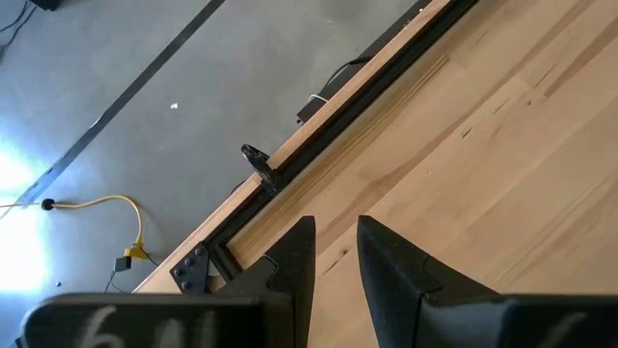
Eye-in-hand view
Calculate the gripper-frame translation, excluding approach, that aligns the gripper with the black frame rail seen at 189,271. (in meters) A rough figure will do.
Left by 0.17 metres, down by 0.20 metres
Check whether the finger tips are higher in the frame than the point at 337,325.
Yep
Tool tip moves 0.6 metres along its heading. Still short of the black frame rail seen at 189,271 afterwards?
Nope
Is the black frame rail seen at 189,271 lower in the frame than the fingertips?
Yep
